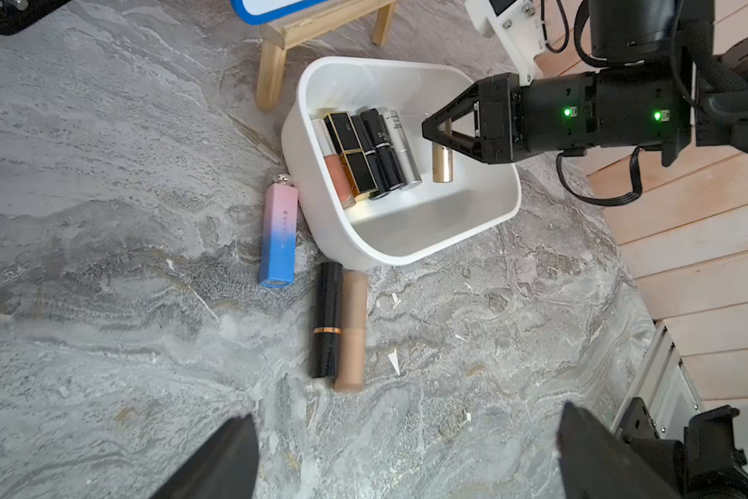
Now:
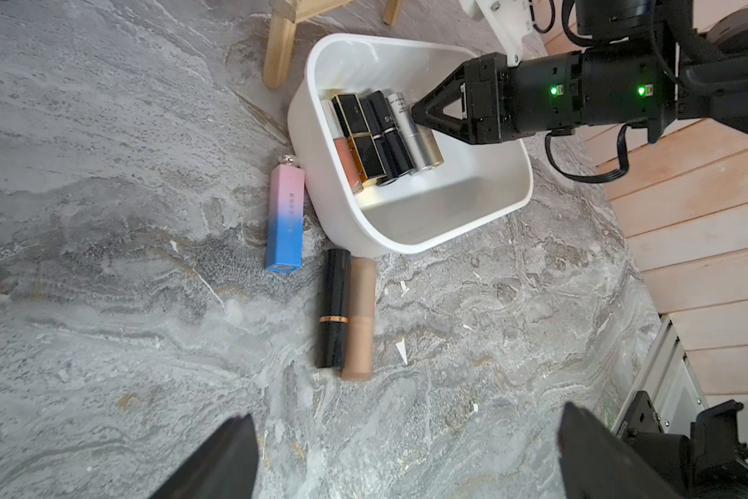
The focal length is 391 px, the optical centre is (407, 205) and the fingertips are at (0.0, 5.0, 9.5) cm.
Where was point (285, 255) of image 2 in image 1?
[278, 270]
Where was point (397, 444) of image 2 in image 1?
[390, 454]
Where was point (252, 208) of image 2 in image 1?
[245, 226]
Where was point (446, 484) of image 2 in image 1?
[440, 493]
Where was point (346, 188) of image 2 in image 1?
[337, 204]
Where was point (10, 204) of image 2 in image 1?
[13, 228]
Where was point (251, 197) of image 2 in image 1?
[245, 215]
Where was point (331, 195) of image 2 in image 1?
[322, 211]
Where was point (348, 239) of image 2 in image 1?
[340, 252]
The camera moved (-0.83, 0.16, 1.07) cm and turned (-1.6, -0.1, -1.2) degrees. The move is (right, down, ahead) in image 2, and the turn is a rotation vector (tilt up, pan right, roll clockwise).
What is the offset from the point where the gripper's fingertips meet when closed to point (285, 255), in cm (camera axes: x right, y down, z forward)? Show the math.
Same point in image 1: (278, 270)
Lens distortion: small
Without the rotation = (278, 270) rotated by (1.6, 0.1, 1.2) degrees = (278, 256)
Parallax in x = 278 − 285 = -7 px, too small to triangulate
Estimated depth ≈ 25.8 cm
Right of the camera ≈ -8.1 cm
Down from the camera ≈ 3.1 cm
Offset = (right, down, depth) − fingertips = (-8.1, 3.1, 25.8) − (0.0, 5.0, 9.5) = (-8.1, -1.9, 16.3) cm
Is that point where the fingertips would close? no
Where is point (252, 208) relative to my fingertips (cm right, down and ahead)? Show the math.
Same point in image 1: (245, 226)
Lens distortion: small
Without the rotation = (245, 226) rotated by (1.6, 0.1, 1.2) degrees = (246, 212)
Parallax in x = 246 − 252 = -6 px, too small to triangulate
Estimated depth ≈ 27.4 cm
Right of the camera = (x − centre x) × depth / focal length = (252 − 407) × 27.4 / 391 = -10.9 cm
Down from the camera = (y − centre y) × depth / focal length = (208 − 205) × 27.4 / 391 = 0.2 cm
Offset = (right, down, depth) − fingertips = (-10.9, 0.2, 27.4) − (0.0, 5.0, 9.5) = (-10.9, -4.8, 17.9) cm
Is that point where the fingertips would close? no
